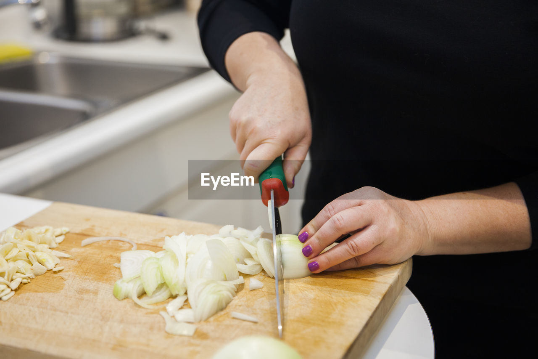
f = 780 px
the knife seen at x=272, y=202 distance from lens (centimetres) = 95.2
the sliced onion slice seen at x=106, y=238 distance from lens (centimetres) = 100.9
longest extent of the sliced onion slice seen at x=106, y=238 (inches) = 2.7
